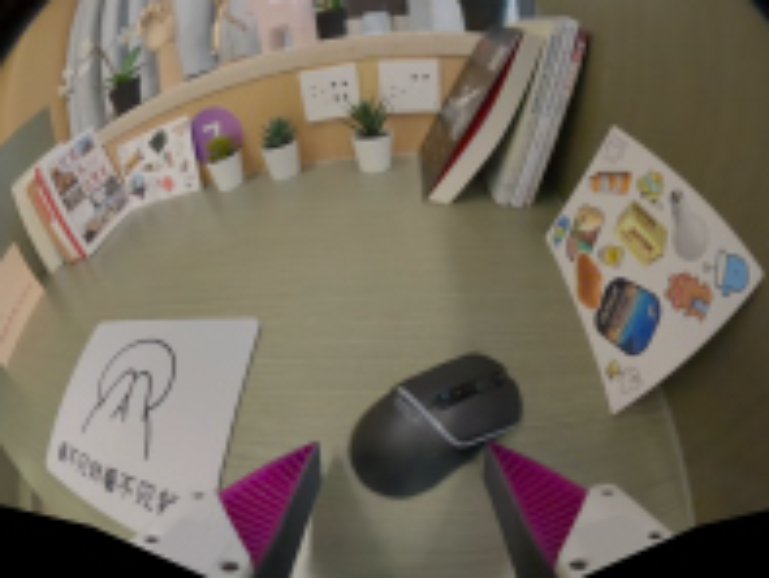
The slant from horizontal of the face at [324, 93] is 88 deg.
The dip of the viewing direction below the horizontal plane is 43 deg.
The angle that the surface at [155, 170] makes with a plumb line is 10 deg.
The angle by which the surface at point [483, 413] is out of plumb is 66 deg.
